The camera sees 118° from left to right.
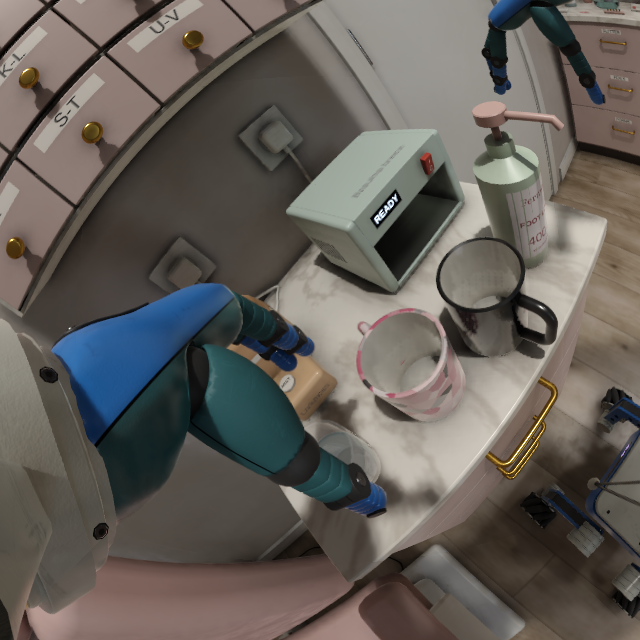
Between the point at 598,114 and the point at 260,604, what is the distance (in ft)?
6.750

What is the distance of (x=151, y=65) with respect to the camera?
20.2 cm

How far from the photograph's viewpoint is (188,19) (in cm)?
19.2

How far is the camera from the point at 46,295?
1.148 ft

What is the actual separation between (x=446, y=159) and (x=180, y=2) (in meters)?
0.374

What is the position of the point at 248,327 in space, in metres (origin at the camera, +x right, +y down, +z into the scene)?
(-0.035, 0.004, 0.150)

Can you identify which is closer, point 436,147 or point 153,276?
point 436,147

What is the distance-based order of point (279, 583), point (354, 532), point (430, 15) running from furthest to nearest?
point (430, 15)
point (279, 583)
point (354, 532)

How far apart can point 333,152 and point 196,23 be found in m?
0.355

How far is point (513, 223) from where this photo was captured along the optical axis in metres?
0.254

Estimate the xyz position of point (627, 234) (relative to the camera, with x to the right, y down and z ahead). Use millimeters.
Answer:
(1331, -370, 834)

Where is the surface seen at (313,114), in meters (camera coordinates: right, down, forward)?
(-0.011, -0.362, 0.465)

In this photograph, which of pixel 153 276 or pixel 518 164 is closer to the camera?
pixel 518 164

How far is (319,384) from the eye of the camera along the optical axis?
35.7 cm

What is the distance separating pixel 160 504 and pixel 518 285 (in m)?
0.882

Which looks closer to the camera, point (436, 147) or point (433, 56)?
point (436, 147)

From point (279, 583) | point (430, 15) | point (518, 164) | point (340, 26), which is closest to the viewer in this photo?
point (518, 164)

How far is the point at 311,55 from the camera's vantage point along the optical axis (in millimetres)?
407

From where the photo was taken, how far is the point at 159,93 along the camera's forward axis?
0.223 meters

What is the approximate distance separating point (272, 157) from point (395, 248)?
0.250 m

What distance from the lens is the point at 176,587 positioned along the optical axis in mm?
223

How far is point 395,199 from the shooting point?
1.077ft

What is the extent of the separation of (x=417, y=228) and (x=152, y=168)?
15.79 inches
